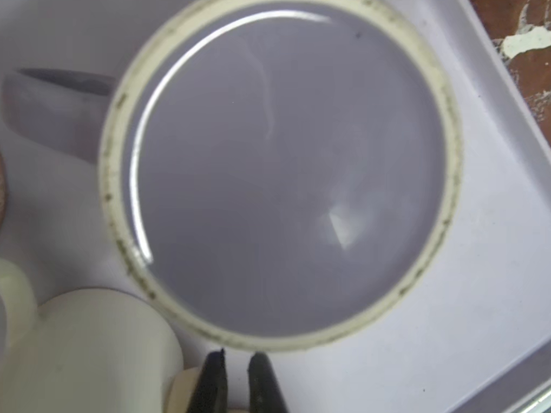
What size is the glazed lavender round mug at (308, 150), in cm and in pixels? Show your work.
Real size ≈ 7.2 cm
Endpoints: (109, 231), (451, 93)
Apparent size = √((451 − 109)² + (231 − 93)²) = 369 px
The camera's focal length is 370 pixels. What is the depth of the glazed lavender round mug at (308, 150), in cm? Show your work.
Depth = focal length × real size ÷ apparent size = 370 × 7.2 ÷ 369 = 7.2 cm
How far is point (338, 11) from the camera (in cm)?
6.6
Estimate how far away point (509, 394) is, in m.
0.190
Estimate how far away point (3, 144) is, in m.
0.152
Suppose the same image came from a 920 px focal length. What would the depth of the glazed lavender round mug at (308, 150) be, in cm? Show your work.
Depth = focal length × real size ÷ apparent size = 920 × 7.2 ÷ 369 = 18.0 cm
